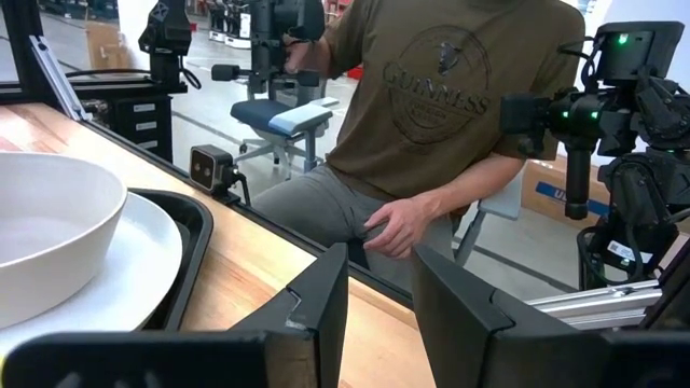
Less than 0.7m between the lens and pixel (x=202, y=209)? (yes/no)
yes
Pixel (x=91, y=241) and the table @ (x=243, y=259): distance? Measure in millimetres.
Best guess: 138mm.
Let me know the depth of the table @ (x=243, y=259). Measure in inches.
The table @ (x=243, y=259) sits about 13.3in away.
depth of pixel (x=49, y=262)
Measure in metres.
The camera is 0.197m from pixel (x=49, y=262).
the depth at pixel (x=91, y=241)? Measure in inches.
Roughly 8.5in.
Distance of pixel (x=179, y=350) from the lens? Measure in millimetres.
It's about 35mm away.
